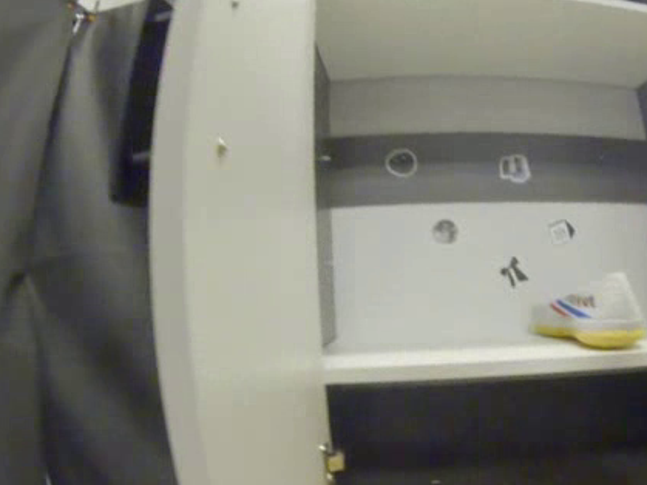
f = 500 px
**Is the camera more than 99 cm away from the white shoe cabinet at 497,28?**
Nope

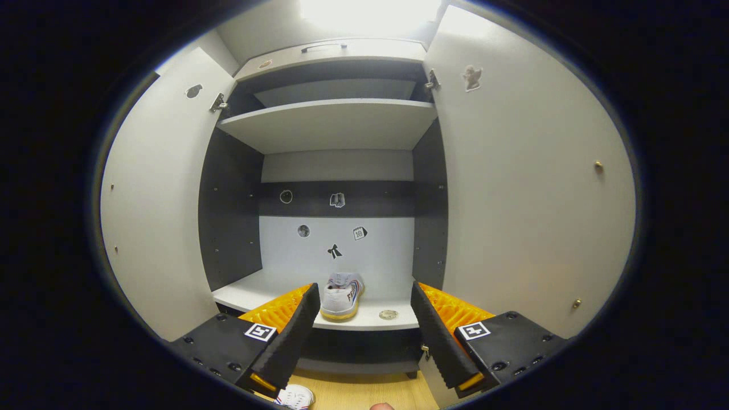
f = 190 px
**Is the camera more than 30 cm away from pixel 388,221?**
Yep

